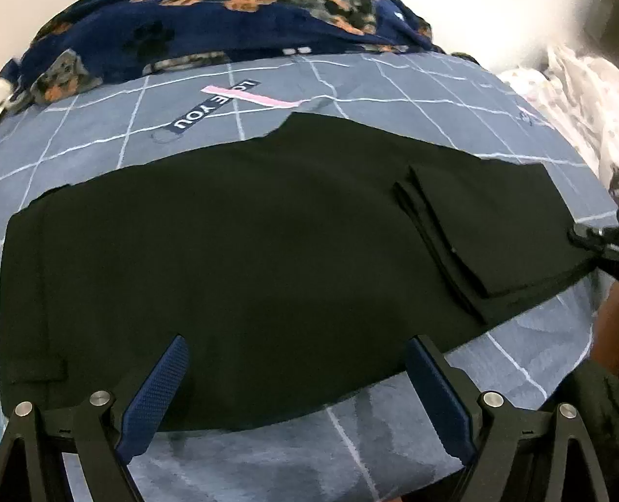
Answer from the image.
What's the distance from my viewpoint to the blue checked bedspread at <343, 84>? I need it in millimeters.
369
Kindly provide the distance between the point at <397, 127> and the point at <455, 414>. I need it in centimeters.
32.8
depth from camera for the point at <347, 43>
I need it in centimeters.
43.8
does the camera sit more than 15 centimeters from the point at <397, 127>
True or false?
True.
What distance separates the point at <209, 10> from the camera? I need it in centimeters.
32.4
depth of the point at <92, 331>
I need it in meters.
0.135
